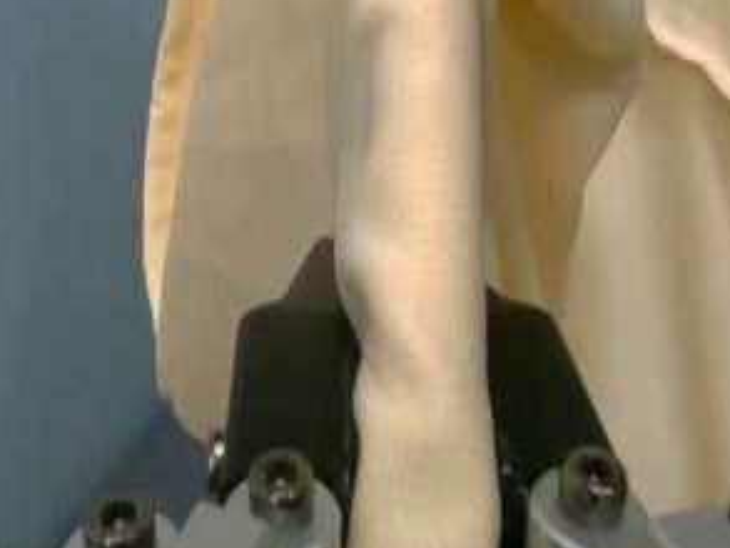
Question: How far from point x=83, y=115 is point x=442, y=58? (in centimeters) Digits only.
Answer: 59.1

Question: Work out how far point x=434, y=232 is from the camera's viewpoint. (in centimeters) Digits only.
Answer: 10.8

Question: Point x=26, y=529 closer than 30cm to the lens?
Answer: No

